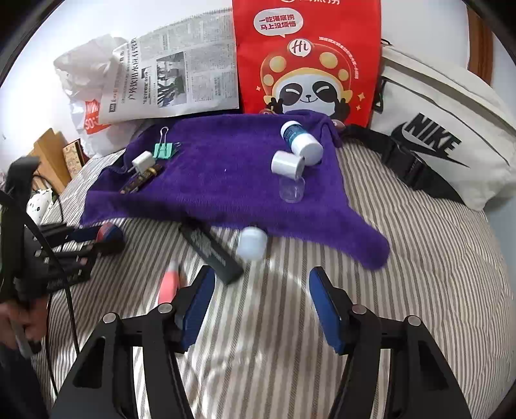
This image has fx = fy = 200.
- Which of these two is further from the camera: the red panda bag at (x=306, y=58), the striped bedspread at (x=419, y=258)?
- The red panda bag.
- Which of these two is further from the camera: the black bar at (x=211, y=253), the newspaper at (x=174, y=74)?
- The newspaper.
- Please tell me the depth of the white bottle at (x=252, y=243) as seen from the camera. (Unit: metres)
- 0.159 metres.
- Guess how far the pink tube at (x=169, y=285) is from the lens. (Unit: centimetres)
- 14.6 centimetres.
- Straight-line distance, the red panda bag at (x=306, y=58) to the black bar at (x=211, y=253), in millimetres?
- 302 millimetres.
